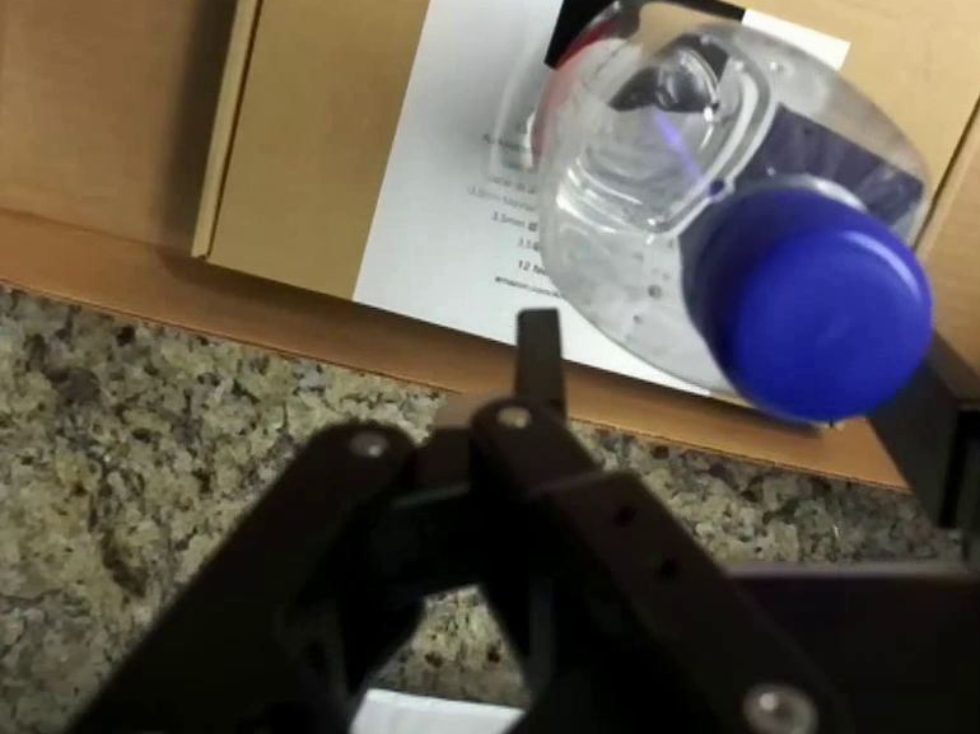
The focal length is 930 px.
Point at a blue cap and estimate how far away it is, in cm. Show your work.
Pixel: (807, 286)
Endpoints: (751, 193), (871, 409)
Span in the image = √((871 - 751)² + (409 - 193)²) = 247 px
True span ≈ 3.4 cm
Depth = focal length × true span / span in the image = 930 × 3.4 / 247 = 12.8 cm
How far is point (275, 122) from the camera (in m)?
0.29
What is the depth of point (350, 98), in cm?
28.8
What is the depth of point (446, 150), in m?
0.29
